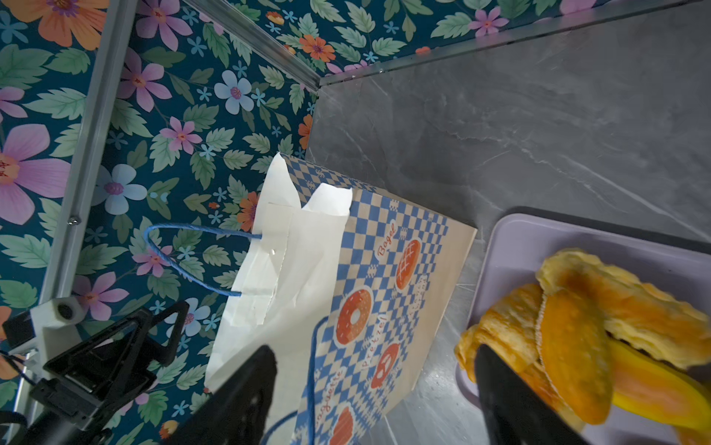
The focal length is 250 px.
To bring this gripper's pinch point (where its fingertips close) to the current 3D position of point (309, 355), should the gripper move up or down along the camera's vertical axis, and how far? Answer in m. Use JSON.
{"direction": "down", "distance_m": 0.055}

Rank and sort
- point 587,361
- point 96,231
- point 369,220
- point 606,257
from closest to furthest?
1. point 369,220
2. point 587,361
3. point 606,257
4. point 96,231

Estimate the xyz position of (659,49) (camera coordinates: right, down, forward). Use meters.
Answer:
(0.353, -0.191, 0.305)

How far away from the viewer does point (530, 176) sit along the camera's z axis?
36.7cm

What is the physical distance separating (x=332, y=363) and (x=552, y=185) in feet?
1.16

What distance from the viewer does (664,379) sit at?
23.9 cm

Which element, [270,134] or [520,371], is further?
[270,134]

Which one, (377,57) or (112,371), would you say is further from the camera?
(377,57)

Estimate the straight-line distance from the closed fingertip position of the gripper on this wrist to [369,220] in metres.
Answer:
0.12

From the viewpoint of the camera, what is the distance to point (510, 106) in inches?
15.61

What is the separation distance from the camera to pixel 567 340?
249 mm

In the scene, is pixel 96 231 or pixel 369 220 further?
pixel 96 231

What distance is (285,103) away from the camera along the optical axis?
0.69 metres

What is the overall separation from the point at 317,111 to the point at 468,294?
1.850 ft

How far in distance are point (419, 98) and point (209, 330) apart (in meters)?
0.71

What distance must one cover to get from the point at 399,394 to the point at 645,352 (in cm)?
29.4

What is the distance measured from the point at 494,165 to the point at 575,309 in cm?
22.1

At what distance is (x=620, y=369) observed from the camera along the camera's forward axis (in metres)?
0.26

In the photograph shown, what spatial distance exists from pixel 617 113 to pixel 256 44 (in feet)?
2.30

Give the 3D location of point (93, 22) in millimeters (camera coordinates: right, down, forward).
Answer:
(-456, -293, 407)

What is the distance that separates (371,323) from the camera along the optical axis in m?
0.24

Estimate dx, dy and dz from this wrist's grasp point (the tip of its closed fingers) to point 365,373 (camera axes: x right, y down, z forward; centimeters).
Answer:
(-0.6, 10.3, 16.4)

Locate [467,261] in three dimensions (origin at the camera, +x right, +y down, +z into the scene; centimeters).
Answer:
(15.3, 7.1, 40.4)

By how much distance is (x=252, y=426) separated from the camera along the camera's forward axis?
0.07m

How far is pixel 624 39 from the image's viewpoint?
1.067ft

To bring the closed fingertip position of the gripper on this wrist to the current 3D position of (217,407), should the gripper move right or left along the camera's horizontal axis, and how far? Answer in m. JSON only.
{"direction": "left", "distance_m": 0.038}

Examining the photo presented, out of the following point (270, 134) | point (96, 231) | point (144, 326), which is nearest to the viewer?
point (144, 326)
